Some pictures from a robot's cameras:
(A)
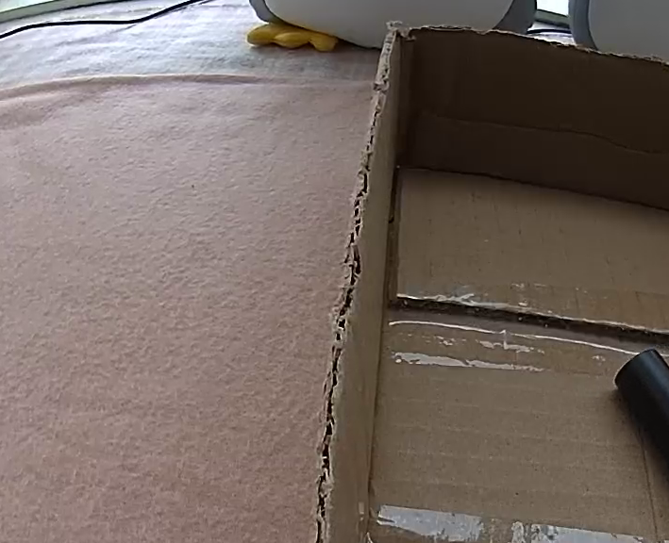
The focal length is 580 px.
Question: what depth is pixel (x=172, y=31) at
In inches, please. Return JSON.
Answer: {"estimate_in": 15.1}

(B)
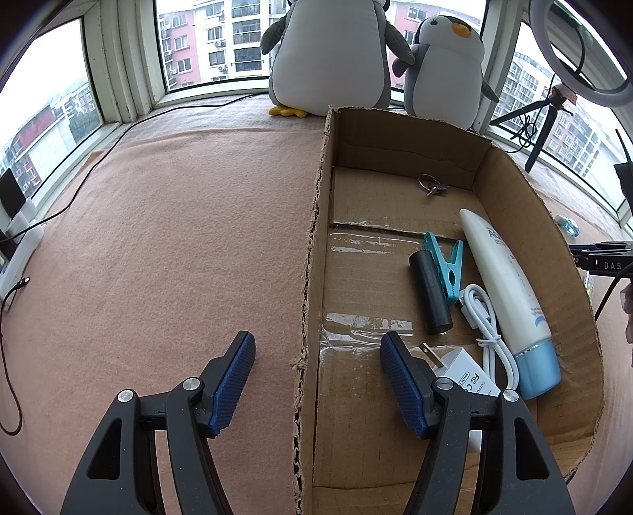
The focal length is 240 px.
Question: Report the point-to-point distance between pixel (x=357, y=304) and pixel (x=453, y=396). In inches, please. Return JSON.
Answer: {"estimate_in": 3.2}

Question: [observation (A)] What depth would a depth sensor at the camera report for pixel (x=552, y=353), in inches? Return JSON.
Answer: {"estimate_in": 6.5}

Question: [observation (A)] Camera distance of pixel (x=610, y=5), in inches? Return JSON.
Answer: {"estimate_in": 12.7}

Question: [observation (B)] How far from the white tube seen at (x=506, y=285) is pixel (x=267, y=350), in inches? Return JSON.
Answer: {"estimate_in": 6.0}

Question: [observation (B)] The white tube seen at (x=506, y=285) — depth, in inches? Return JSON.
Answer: {"estimate_in": 4.8}

